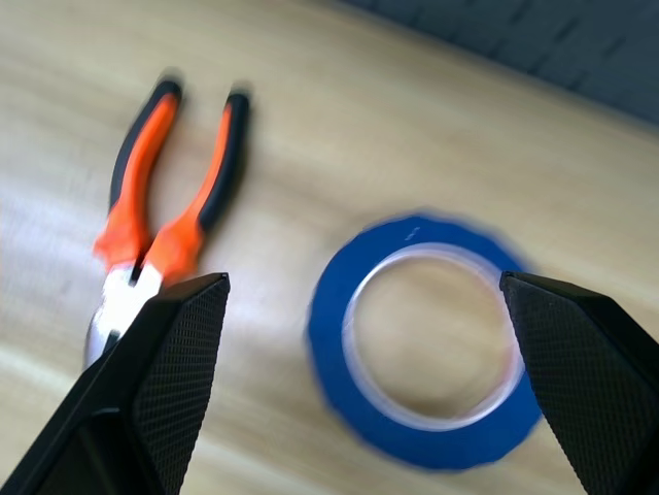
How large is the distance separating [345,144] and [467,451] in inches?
6.60

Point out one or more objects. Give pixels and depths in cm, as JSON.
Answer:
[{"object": "blue tape roll", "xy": [427, 341], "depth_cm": 20.1}]

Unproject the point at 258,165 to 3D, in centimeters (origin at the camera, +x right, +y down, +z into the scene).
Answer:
(-3.7, -4.4, 22.2)

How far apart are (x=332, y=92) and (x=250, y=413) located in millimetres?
183

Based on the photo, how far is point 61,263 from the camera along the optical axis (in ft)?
0.637

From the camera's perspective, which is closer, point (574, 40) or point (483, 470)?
point (483, 470)

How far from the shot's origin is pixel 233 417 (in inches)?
7.14

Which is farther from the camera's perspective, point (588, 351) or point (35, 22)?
point (35, 22)

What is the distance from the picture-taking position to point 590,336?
0.069 meters

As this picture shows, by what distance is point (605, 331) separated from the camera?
0.218ft

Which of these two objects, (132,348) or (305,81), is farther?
(305,81)

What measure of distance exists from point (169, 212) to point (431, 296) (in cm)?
14.0

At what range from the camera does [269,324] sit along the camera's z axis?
195mm

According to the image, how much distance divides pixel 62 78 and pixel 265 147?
0.396 ft

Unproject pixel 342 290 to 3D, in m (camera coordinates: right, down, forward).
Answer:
(0.008, 0.022, 0.203)

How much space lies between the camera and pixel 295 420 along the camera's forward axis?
0.184 meters

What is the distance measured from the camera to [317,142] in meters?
0.231

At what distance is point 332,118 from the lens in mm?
238
